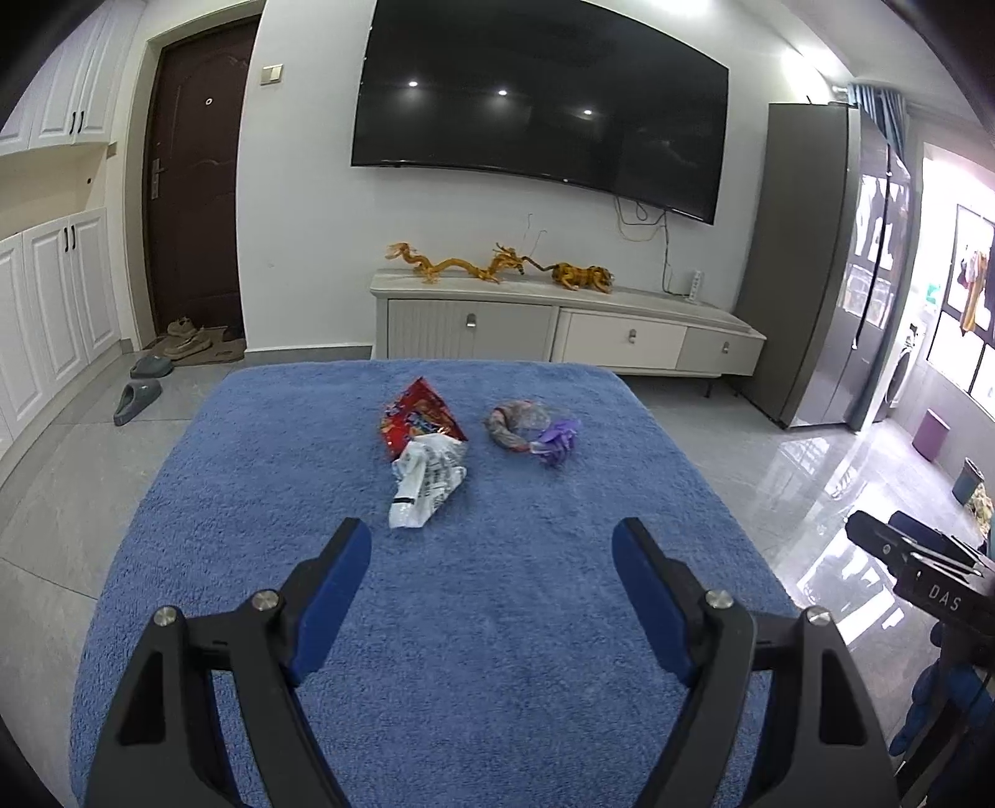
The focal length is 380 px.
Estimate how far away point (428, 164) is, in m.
1.104
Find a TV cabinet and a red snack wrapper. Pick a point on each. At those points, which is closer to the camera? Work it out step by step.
TV cabinet: at (559, 324), depth ≈ 132.1 cm
Red snack wrapper: at (420, 418), depth ≈ 37.1 cm
Comparison: 37.1 < 132.1
Closer: red snack wrapper
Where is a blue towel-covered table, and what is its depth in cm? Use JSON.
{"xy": [415, 642], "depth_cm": 20.7}
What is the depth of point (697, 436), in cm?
137.6
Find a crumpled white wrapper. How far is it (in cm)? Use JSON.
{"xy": [423, 481], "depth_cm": 29.8}
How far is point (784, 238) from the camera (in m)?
1.334
